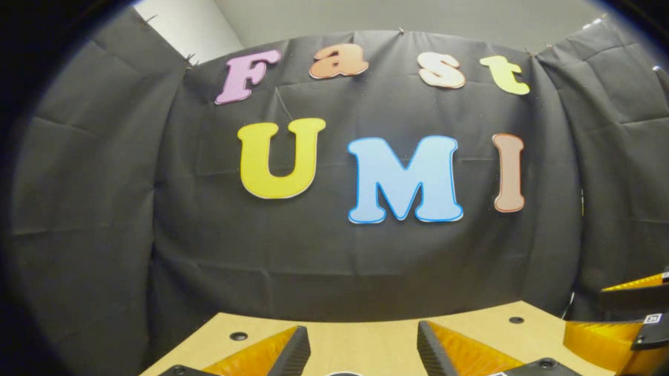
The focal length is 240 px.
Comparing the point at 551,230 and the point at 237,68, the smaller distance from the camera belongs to the point at 551,230.
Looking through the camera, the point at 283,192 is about 26.7 in away.
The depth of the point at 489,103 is 24.7 in.
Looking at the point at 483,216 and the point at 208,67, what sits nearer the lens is the point at 483,216.
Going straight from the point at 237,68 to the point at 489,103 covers 35.7 in.
